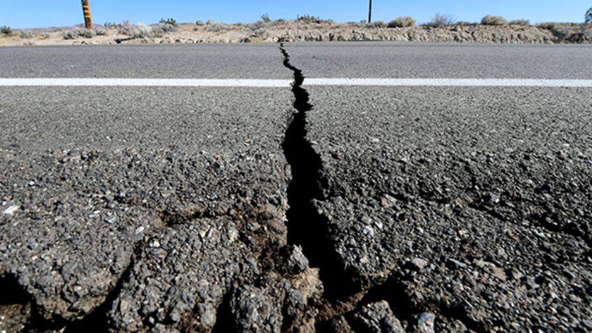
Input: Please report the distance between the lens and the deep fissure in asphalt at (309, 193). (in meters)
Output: 1.534 meters
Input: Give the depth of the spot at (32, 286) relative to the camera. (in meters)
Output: 1.269 meters
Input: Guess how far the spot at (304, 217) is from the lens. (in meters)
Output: 1.460 meters
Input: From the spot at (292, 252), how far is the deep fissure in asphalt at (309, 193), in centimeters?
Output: 25.2 centimeters
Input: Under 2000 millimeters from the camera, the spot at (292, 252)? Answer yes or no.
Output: yes
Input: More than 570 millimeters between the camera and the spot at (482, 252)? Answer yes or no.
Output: yes
